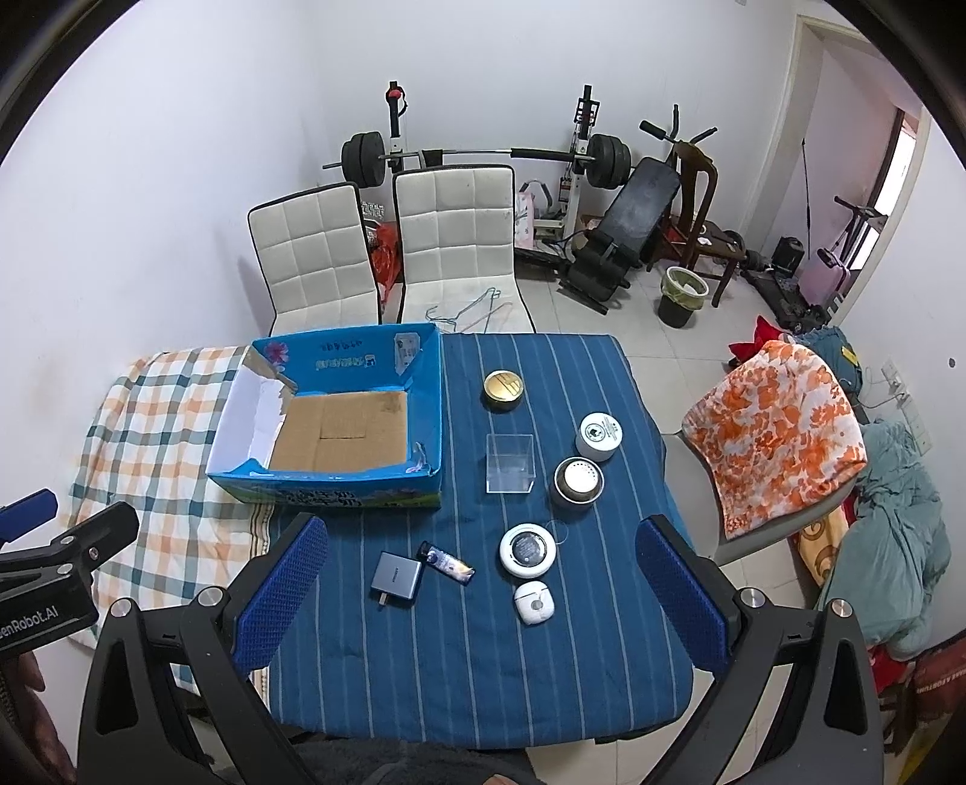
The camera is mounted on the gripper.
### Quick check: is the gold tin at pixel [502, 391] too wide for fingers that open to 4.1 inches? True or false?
False.

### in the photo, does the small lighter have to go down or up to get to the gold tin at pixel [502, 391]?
Up.

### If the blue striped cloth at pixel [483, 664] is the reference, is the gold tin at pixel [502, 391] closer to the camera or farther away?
Farther.

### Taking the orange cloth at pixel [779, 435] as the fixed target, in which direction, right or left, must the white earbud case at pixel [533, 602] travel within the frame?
Right.

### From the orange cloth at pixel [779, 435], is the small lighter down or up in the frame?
Down.

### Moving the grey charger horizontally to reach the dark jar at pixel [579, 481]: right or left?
Right.

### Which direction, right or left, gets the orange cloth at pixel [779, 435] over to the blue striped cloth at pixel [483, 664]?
Left.

